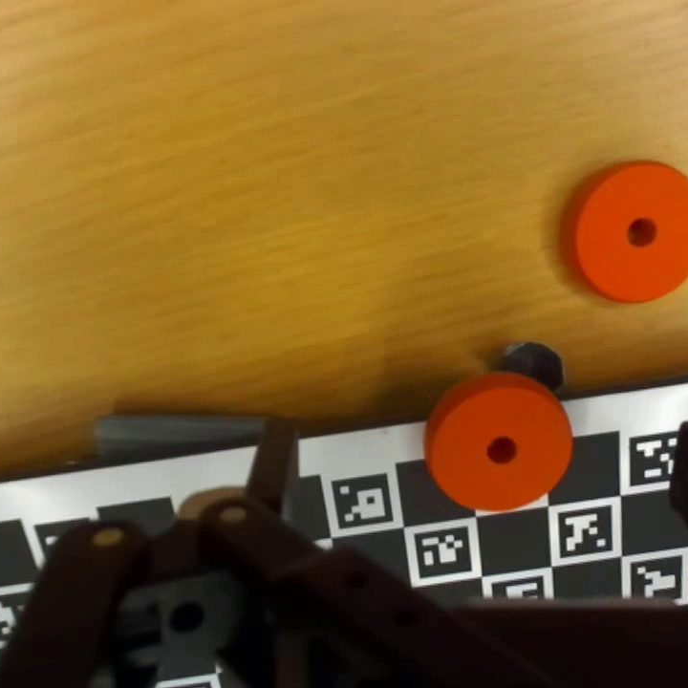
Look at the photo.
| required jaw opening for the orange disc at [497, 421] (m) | 0.037 |
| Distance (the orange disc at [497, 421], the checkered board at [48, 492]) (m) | 0.117 |
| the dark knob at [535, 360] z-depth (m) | 0.190 |
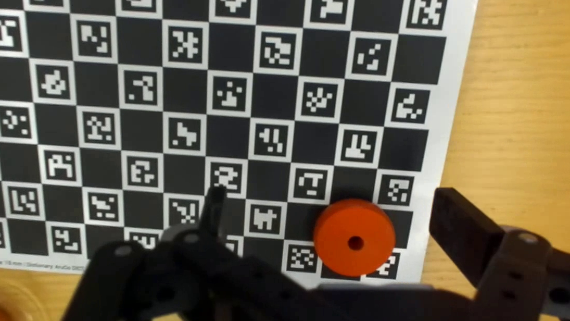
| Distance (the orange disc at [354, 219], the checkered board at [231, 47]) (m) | 0.094 |
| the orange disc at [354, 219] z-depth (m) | 0.174 |
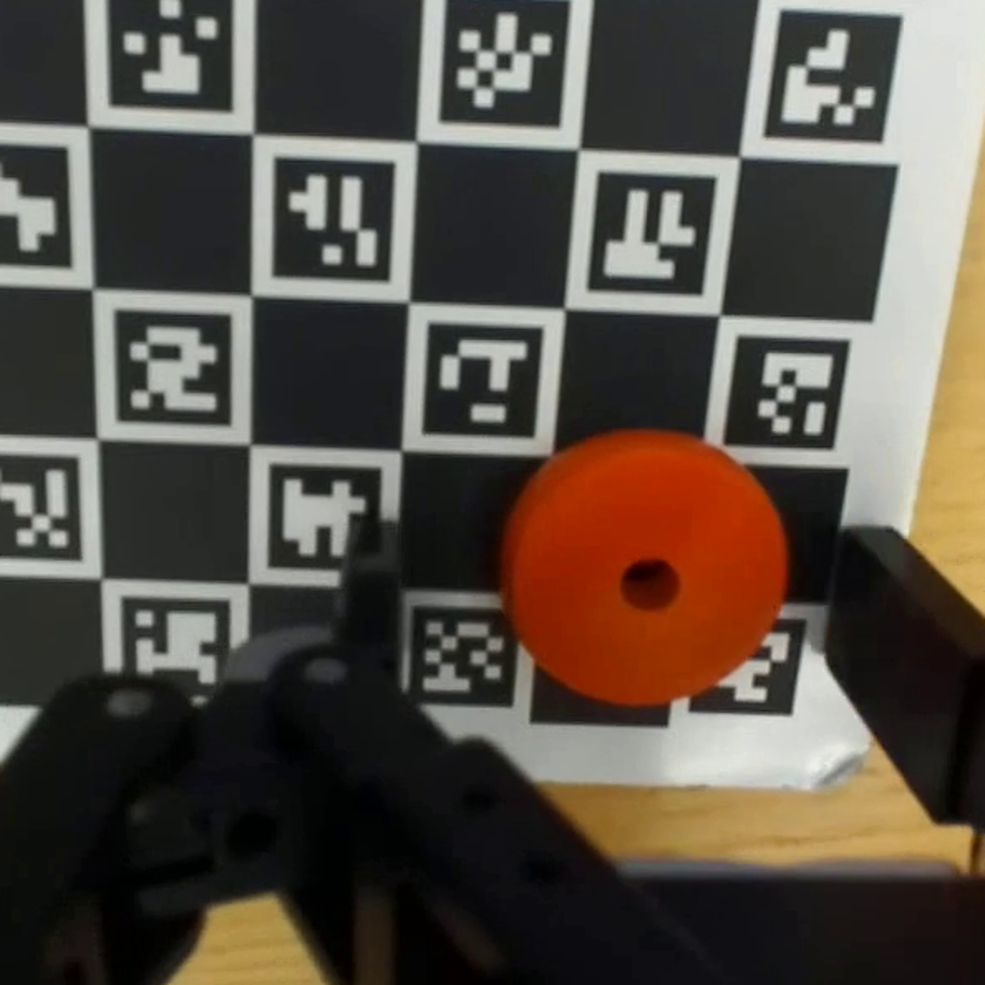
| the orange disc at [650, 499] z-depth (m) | 0.154 |
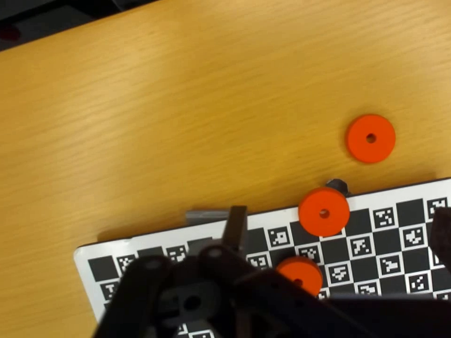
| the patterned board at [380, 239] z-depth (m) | 0.263 |
